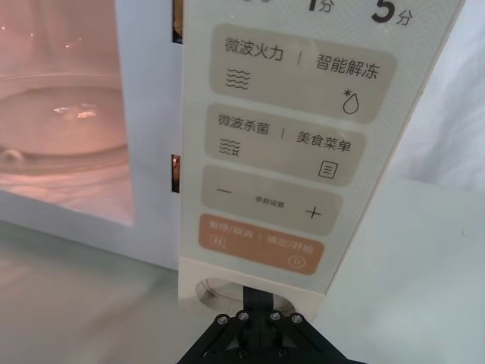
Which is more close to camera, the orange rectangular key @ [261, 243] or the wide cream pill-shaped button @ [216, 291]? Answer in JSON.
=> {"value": "orange rectangular key"}
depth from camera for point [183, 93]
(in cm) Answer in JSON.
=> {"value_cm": 10.9}
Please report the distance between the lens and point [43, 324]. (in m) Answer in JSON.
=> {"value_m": 0.180}
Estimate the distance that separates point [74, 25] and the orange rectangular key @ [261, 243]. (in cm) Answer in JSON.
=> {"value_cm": 42.0}
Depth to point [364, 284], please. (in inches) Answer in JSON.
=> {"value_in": 9.5}
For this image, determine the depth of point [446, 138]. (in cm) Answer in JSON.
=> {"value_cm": 43.2}
